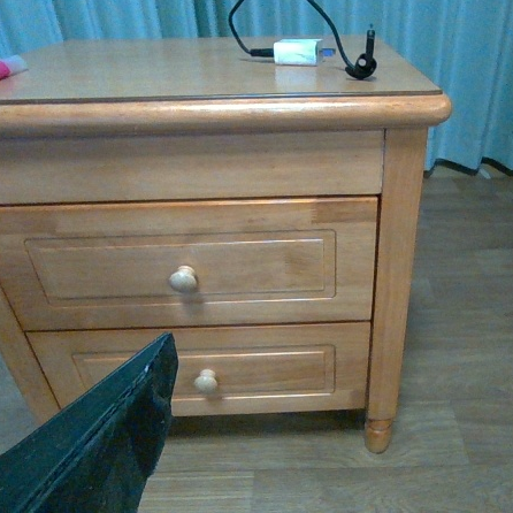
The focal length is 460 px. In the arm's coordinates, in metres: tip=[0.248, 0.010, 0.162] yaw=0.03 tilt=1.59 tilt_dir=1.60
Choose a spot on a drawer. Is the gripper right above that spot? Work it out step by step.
Drawer: at (82, 266)
Spot straight below the gripper: below the picture
Gap right in the picture ≈ -0.245 m
Gap up in the picture ≈ 0.297 m
Picture right, in the arm's axes = (cos(yaw), sin(yaw)) = (cos(0.03), sin(0.03)) = (1.000, 0.030)
Picture up, in the arm's axes = (-sin(yaw), cos(yaw)) = (-0.030, 1.000)
Move = gap right × picture right + gap up × picture up = -0.245 × (1.000, 0.030) + 0.297 × (-0.030, 1.000) = (-0.254, 0.290) m
Goal = tip + move = (0.248, 0.010) + (-0.254, 0.290) = (-0.006, 0.300) m
Length of the move = √((-0.254)² + 0.290²) = 0.386 m
Lined up (within 0.02 m)? 0.386 ≥ 0.02, so no
